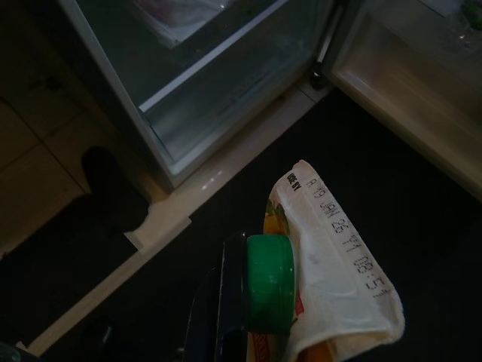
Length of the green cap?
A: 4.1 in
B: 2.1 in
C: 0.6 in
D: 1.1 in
D: 1.1 in
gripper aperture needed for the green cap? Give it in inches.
0.5 in
